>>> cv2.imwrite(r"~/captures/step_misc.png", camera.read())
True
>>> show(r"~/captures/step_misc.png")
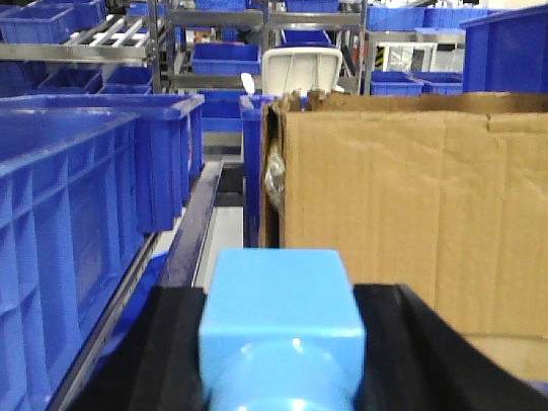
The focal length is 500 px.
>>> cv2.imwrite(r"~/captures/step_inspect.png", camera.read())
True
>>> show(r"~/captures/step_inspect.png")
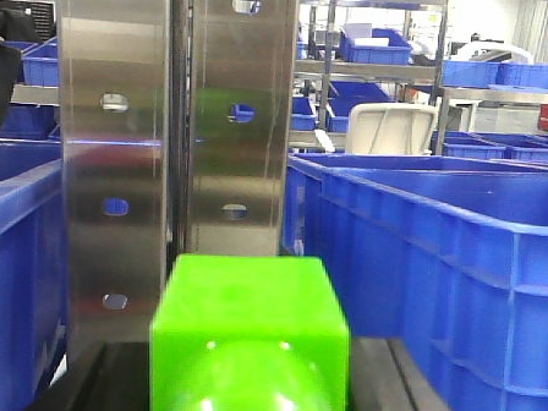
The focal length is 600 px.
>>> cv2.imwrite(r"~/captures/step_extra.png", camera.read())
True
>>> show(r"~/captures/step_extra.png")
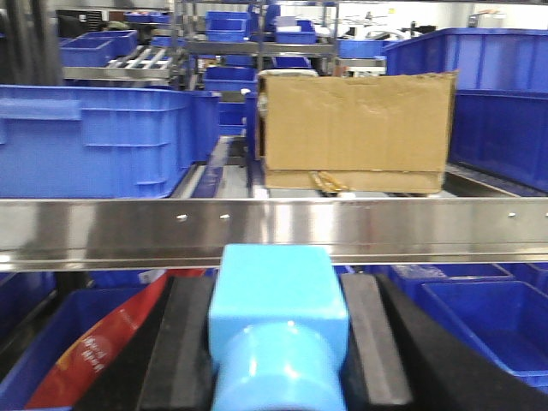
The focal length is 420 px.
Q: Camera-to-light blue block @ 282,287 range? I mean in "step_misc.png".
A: 10 cm
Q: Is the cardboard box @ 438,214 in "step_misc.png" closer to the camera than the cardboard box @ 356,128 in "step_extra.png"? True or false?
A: true
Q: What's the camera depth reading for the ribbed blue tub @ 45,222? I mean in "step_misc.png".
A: 34 cm
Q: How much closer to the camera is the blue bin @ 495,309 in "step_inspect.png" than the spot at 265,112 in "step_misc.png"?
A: 6 cm
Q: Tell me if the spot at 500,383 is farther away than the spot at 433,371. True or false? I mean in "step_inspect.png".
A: false
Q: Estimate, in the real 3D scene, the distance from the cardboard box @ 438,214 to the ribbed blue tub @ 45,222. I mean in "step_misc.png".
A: 27 cm
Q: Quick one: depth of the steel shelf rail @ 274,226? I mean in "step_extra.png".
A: 61 cm
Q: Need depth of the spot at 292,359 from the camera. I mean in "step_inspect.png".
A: 9 cm
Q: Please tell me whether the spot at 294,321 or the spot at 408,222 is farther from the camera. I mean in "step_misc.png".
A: the spot at 408,222
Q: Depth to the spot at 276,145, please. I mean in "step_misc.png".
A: 36 cm
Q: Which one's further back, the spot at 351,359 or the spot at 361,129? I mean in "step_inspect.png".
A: the spot at 361,129
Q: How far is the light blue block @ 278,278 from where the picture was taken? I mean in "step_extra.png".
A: 10 cm
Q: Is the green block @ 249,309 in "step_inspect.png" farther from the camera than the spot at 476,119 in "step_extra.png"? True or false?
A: false
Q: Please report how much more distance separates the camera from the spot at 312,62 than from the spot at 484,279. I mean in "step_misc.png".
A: 212 cm
